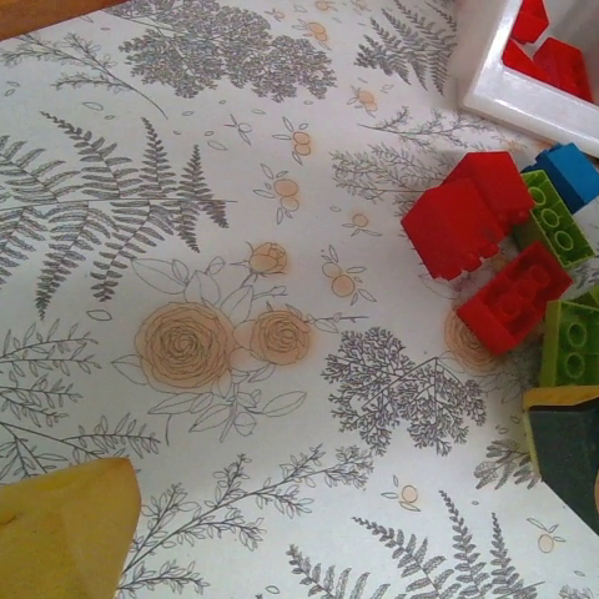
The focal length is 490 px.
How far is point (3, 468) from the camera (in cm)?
16.6
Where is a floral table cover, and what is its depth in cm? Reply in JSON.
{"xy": [196, 293], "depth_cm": 21.6}
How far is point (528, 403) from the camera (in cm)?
22.4
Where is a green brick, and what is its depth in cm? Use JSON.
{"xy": [550, 225], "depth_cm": 28.7}
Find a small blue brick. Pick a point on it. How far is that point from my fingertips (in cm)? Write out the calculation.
Where the fingertips would meet: pixel (366, 478), depth ≈ 9.4 cm
Small blue brick: pixel (579, 184), depth ≈ 29.8 cm
Forward = object depth - fingertip depth = 29.8 - 9.4 = 20.4 cm
Right of the fingertips ≈ 13.5 cm
Down from the fingertips ≈ -10.6 cm
Straight-line distance = sqrt(forward^2 + right^2 + down^2) = sqrt(20.4^2 + 13.5^2 + (-10.6)^2) = 26.7 cm
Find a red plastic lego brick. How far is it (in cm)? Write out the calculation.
Pixel: (507, 308)
Opposite edges: (497, 276), (538, 322)
Size in the image = sqrt((538 - 497)^2 + (322 - 276)^2) = 62 px
Actual size ≈ 3.4 cm
Depth = focal length * actual size / size in the image = 490 * 3.4 / 62 = 26.9 cm
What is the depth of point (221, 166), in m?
0.248
